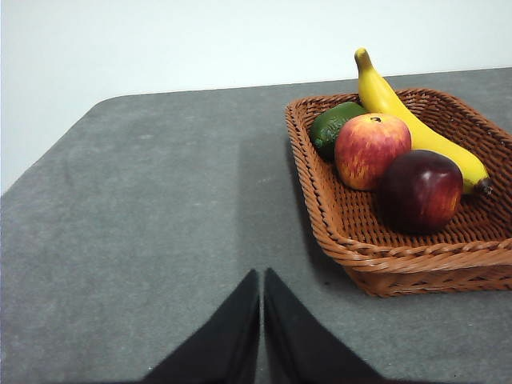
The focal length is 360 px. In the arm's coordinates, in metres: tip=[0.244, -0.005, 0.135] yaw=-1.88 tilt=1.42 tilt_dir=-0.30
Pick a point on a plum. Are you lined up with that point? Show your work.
Plum: at (421, 190)
Where the gripper would land if lowered vertically: below the image
Gap right in the image ≈ 0.113 m
Gap up in the image ≈ 0.144 m
Image right, in the arm's axes = (cos(yaw), sin(yaw)) = (cos(-1.88), sin(-1.88)) = (-0.304, -0.953)
Image up, in the arm's axes = (-sin(yaw), cos(yaw)) = (0.953, -0.304)
Move = gap right × image right + gap up × image up = 0.113 × (-0.304, -0.953) + 0.144 × (0.953, -0.304) = (0.103, -0.151) m
Goal = tip + move = (0.244, -0.005) + (0.103, -0.151) = (0.347, -0.156) m
Length of the move = √(0.103² + (-0.151)²) = 0.183 m
Lined up (within 0.02 m)? 0.183 ≥ 0.02, so no
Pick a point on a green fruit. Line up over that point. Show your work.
Green fruit: at (335, 126)
Where the gripper would land if lowered vertically: below the image
Gap right in the image ≈ 0.073 m
Gap up in the image ≈ 0.280 m
Image right, in the arm's axes = (cos(yaw), sin(yaw)) = (cos(-1.88), sin(-1.88)) = (-0.304, -0.953)
Image up, in the arm's axes = (-sin(yaw), cos(yaw)) = (0.953, -0.304)
Move = gap right × image right + gap up × image up = 0.073 × (-0.304, -0.953) + 0.280 × (0.953, -0.304) = (0.245, -0.155) m
Goal = tip + move = (0.244, -0.005) + (0.245, -0.155) = (0.489, -0.160) m
Length of the move = √(0.245² + (-0.155)²) = 0.290 m
Lined up already (within 0.02 m)? 0.290 ≥ 0.02, so no
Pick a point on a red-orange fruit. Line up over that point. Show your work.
Red-orange fruit: at (371, 150)
Where the gripper would land if lowered vertically: below the image
Gap right in the image ≈ 0.093 m
Gap up in the image ≈ 0.210 m
Image right, in the arm's axes = (cos(yaw), sin(yaw)) = (cos(-1.88), sin(-1.88)) = (-0.304, -0.953)
Image up, in the arm's axes = (-sin(yaw), cos(yaw)) = (0.953, -0.304)
Move = gap right × image right + gap up × image up = 0.093 × (-0.304, -0.953) + 0.210 × (0.953, -0.304) = (0.172, -0.152) m
Goal = tip + move = (0.244, -0.005) + (0.172, -0.152) = (0.416, -0.157) m
Length of the move = √(0.172² + (-0.152)²) = 0.230 m
Lined up already (within 0.02 m)? 0.230 ≥ 0.02, so no
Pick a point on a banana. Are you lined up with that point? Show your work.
Banana: at (416, 128)
Where the gripper would land if lowered vertically: below the image
Gap right in the image ≈ 0.152 m
Gap up in the image ≈ 0.263 m
Image right, in the arm's axes = (cos(yaw), sin(yaw)) = (cos(-1.88), sin(-1.88)) = (-0.304, -0.953)
Image up, in the arm's axes = (-sin(yaw), cos(yaw)) = (0.953, -0.304)
Move = gap right × image right + gap up × image up = 0.152 × (-0.304, -0.953) + 0.263 × (0.953, -0.304) = (0.204, -0.225) m
Goal = tip + move = (0.244, -0.005) + (0.204, -0.225) = (0.448, -0.230) m
Length of the move = √(0.204² + (-0.225)²) = 0.304 m
Lined up (within 0.02 m)? 0.304 ≥ 0.02, so no
